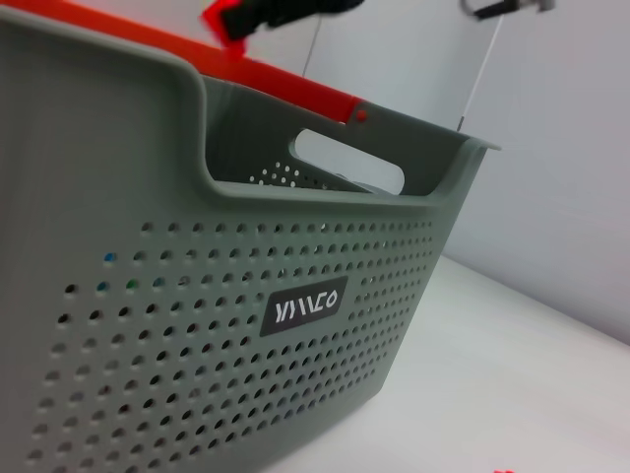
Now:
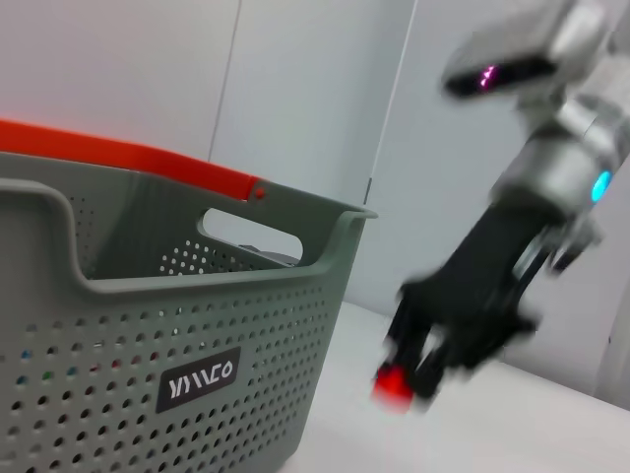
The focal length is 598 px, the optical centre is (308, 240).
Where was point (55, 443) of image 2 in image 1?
[158, 357]
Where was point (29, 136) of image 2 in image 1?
[126, 32]
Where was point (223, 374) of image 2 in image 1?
[328, 304]
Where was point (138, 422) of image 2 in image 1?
[241, 343]
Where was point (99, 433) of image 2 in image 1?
[203, 350]
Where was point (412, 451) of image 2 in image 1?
[497, 407]
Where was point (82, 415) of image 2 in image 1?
[188, 329]
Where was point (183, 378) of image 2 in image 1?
[289, 303]
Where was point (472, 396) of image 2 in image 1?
[557, 357]
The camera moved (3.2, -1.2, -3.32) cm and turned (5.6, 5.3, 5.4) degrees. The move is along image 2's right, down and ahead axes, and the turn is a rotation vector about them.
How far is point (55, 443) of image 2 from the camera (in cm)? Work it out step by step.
In image 1: (158, 357)
Lens distortion: small
Corrected for the turn = (158, 357) rotated by (-5.6, -5.3, -5.4) degrees = (108, 440)
Shift in x = 108 - 55 = 53 px
Pixels from centre = 108 - 308 = -200 px
Depth = (focal length * move right - pixels from centre * move ahead) / shift = (598 * 3.2 - (-200) * (-3.32)) / 53 = (1913.6 - 664) / 53 = 1249.6 / 53 = 23.6 cm
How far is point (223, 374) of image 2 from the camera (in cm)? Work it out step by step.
In image 1: (328, 304)
Lens distortion: small
Corrected for the turn = (328, 304) rotated by (-5.6, -5.3, -5.4) degrees = (281, 364)
Shift in x = 281 - 223 = 58 px
Pixels from centre = 281 - 308 = -27 px
Depth = (focal length * move right - pixels from centre * move ahead) / shift = (598 * 3.2 - (-27) * (-3.32)) / 58 = (1913.6 - 89.64) / 58 = 1823.96 / 58 = 31.4 cm
